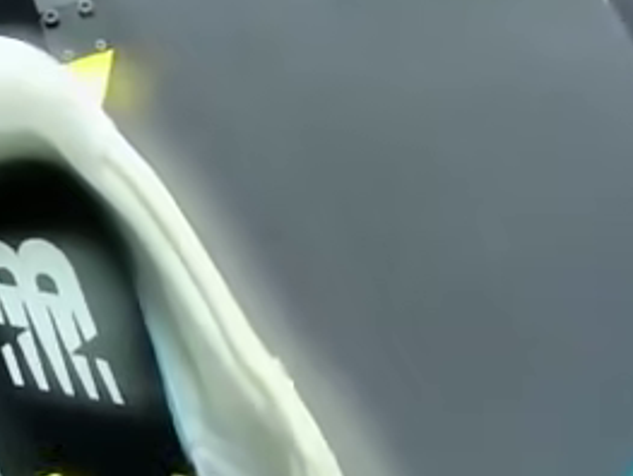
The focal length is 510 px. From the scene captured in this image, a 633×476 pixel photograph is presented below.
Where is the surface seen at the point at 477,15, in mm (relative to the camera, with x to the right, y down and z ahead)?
(108, -131, 278)

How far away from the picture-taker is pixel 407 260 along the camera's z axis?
0.220m

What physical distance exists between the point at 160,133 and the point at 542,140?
0.703ft

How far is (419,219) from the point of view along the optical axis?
227mm

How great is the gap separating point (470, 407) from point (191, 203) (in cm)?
15.4

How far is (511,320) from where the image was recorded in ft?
0.783

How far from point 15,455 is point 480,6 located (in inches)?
12.79

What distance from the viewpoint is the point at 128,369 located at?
133 millimetres

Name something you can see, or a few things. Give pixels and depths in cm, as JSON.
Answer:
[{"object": "insole", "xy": [44, 313], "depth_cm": 12.7}]

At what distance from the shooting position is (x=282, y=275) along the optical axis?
0.197 metres

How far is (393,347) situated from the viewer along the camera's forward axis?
0.210m

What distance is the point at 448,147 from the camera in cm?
24.3

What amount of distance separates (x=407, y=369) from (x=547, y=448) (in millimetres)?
108

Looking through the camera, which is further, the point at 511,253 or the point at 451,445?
the point at 511,253

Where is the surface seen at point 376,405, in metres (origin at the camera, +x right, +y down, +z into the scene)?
(0.028, 0.066, 0.202)

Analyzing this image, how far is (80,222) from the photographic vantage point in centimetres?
13.3

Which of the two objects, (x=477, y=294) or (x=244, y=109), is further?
(x=477, y=294)

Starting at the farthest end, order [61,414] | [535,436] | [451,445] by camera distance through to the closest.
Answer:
[535,436] > [451,445] > [61,414]
